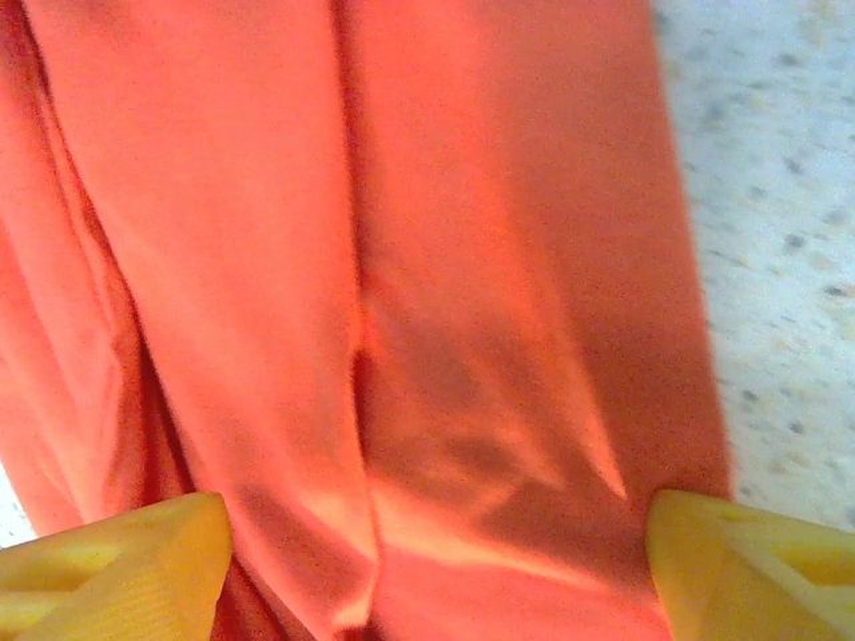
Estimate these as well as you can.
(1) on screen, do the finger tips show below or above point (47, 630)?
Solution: above
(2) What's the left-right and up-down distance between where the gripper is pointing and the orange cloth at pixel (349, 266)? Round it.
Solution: 2 centimetres to the left; 4 centimetres up
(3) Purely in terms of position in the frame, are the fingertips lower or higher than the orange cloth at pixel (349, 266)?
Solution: lower
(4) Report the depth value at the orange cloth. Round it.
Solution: 10 centimetres
